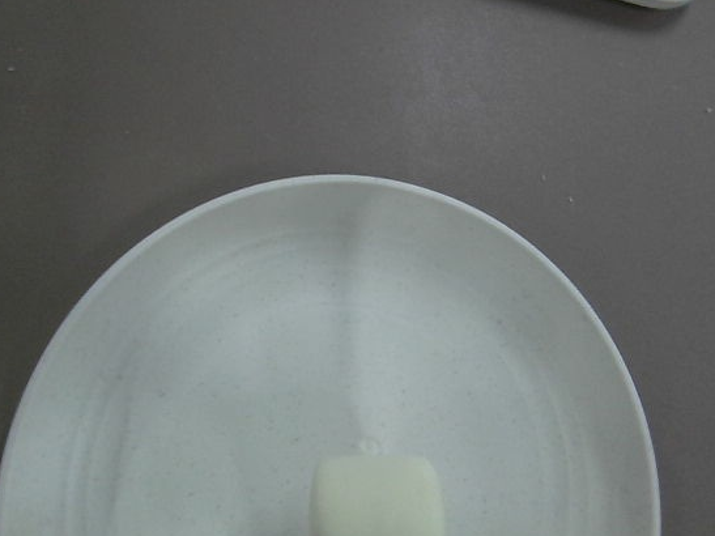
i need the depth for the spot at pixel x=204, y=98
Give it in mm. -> 231 mm.
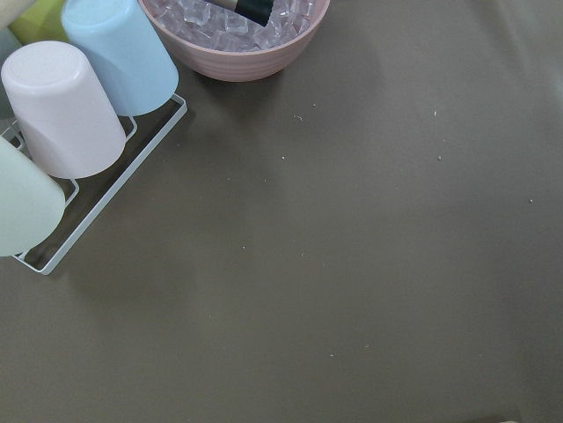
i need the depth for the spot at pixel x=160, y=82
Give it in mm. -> 350 mm.
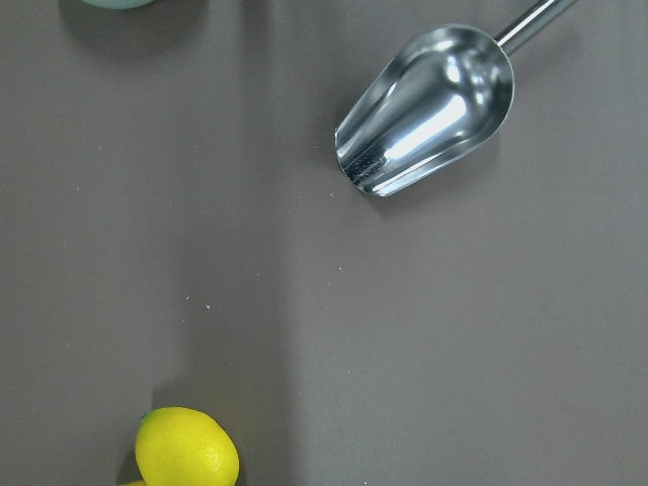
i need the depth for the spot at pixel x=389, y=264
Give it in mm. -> 393 mm.
